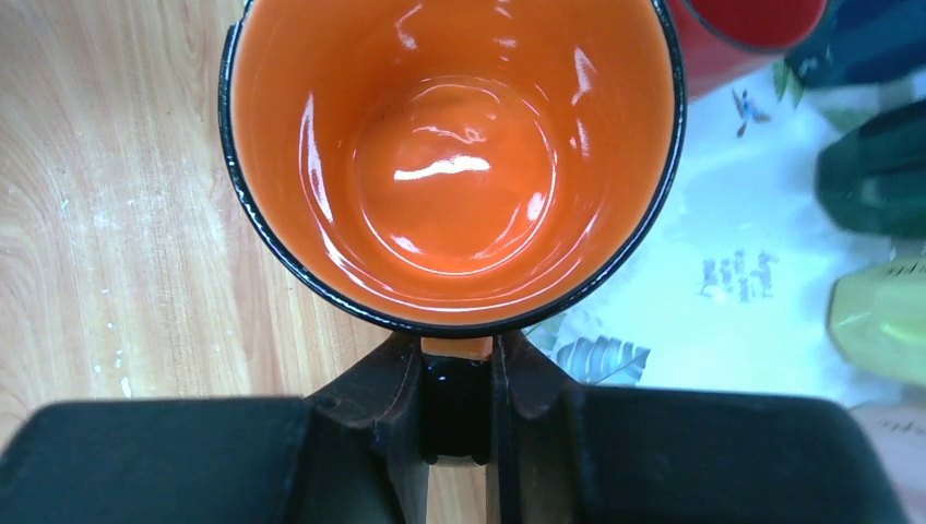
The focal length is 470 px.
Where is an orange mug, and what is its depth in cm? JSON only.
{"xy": [451, 130], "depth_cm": 14.3}
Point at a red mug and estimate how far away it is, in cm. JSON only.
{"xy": [719, 49], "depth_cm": 18.2}
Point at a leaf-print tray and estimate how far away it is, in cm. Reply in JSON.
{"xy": [705, 317], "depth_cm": 26.8}
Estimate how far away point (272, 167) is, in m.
0.10
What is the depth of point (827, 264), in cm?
29.5
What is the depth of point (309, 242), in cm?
10.4
